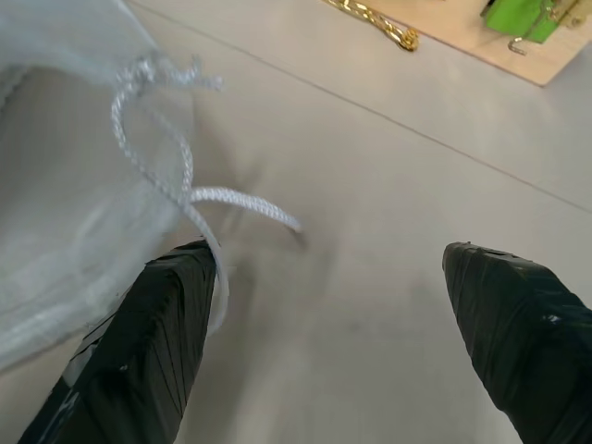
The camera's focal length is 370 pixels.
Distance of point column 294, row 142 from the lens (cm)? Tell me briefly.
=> Point column 294, row 142 is at a depth of 18.2 cm.
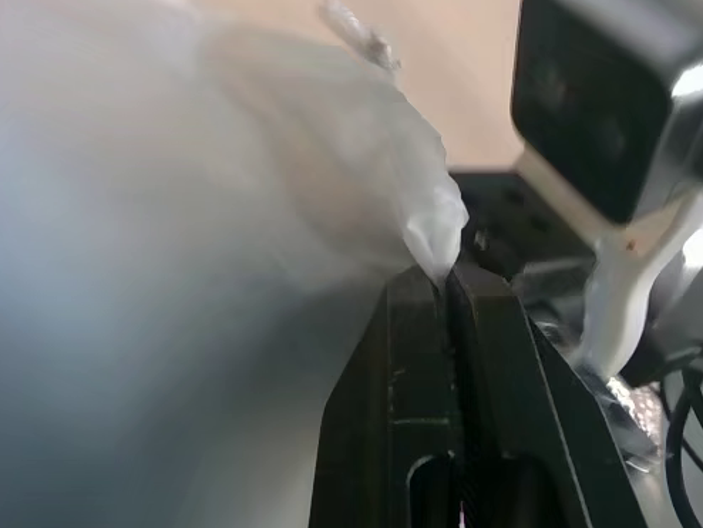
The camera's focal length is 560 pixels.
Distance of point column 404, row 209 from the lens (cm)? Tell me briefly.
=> Point column 404, row 209 is at a depth of 10.4 cm.
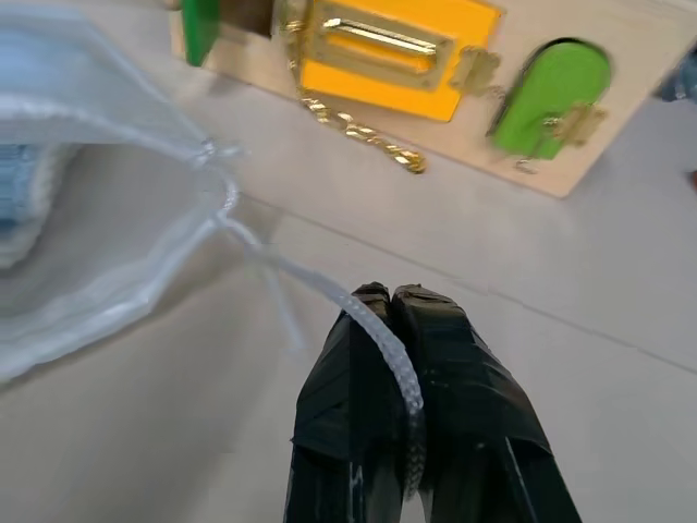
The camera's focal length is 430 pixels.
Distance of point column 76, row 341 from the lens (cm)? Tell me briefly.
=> Point column 76, row 341 is at a depth of 15.9 cm.
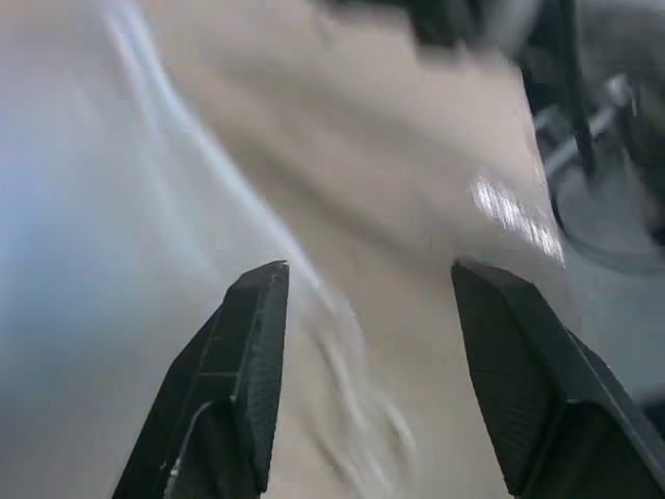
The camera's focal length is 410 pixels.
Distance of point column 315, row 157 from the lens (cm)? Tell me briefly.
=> Point column 315, row 157 is at a depth of 23.8 cm.
